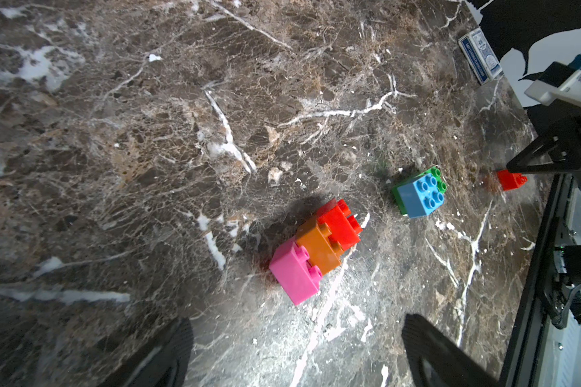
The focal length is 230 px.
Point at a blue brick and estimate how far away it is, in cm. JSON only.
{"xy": [420, 196], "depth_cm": 21.6}
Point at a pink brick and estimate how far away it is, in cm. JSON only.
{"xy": [298, 277], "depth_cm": 14.9}
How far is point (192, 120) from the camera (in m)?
0.173
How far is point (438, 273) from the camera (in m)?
0.261
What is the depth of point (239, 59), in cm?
20.3
